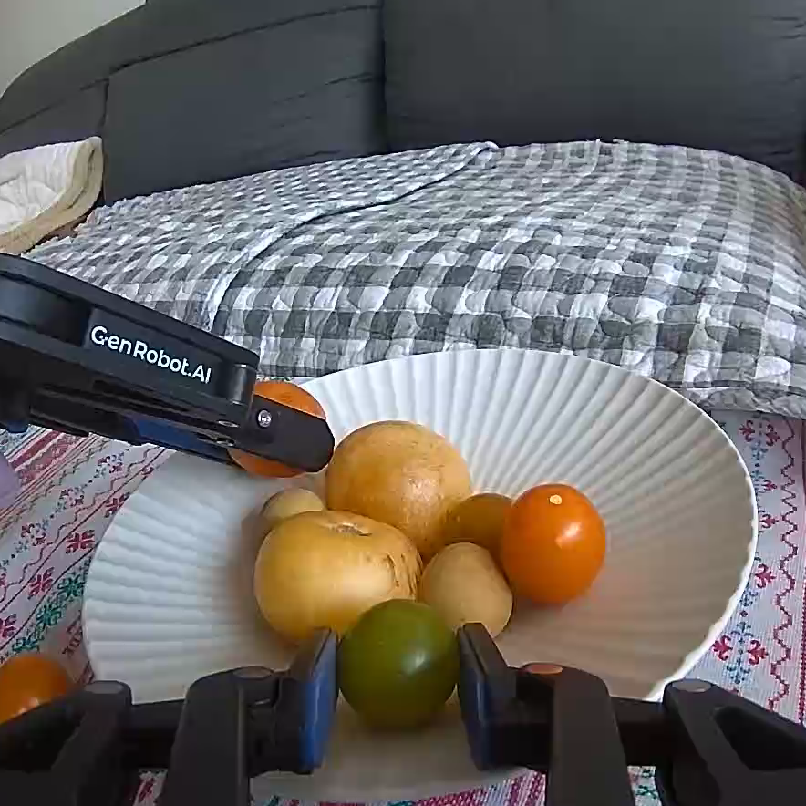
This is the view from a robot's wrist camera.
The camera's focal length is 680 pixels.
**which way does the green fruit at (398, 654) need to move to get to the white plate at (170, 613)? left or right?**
left

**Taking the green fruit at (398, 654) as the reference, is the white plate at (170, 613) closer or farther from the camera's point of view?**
farther

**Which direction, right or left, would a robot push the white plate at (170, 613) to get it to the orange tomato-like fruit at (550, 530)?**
right

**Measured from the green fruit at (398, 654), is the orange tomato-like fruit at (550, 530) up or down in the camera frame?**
up

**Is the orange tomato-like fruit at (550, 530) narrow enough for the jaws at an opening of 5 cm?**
Yes

